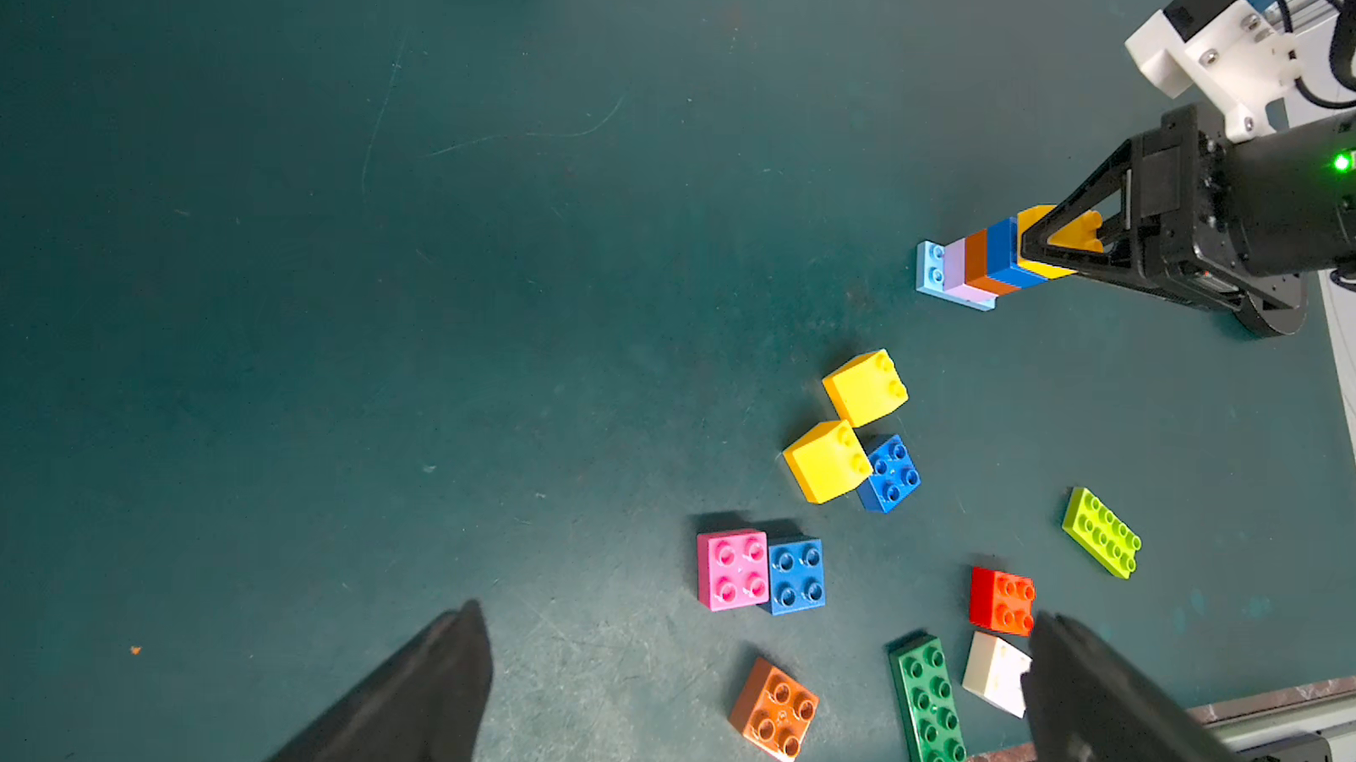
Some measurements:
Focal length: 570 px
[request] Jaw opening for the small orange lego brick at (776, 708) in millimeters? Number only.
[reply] 37
